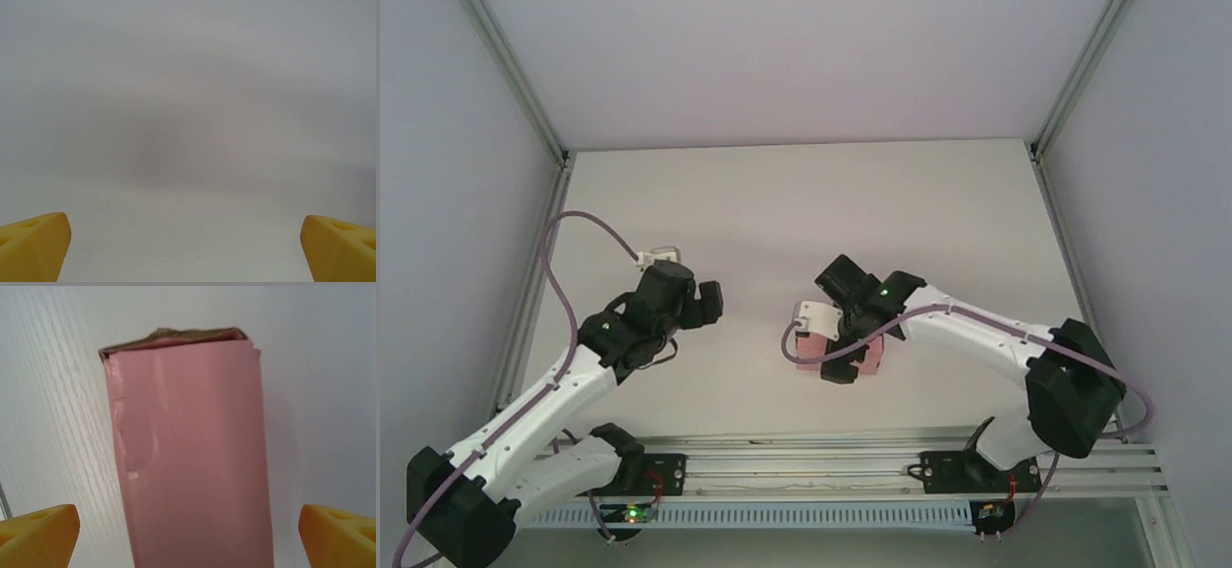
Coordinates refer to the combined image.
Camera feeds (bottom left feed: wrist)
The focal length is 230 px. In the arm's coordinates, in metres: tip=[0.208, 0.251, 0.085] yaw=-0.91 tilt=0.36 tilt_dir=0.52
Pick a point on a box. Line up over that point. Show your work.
Box: at (188, 462)
Where the gripper would land: (191, 514)
Offset right in the picture: about -0.003 m
Offset up in the picture: about 0.027 m
Picture right, in the arm's axes = (cos(yaw), sin(yaw)) = (cos(-0.91), sin(-0.91)) = (0.614, -0.790)
Picture up, in the arm's axes = (-sin(yaw), cos(yaw)) = (0.790, 0.614)
Move = offset right * picture right + offset up * picture up = -0.003 * (0.614, -0.790) + 0.027 * (0.790, 0.614) = (0.019, 0.019) m
Goal = tip + move = (0.208, 0.251) + (0.019, 0.019) = (0.227, 0.270) m
Length of the move = sqrt(0.019^2 + 0.019^2) = 0.027 m
Already lined up (within 0.02 m)? 0.027 >= 0.02, so no
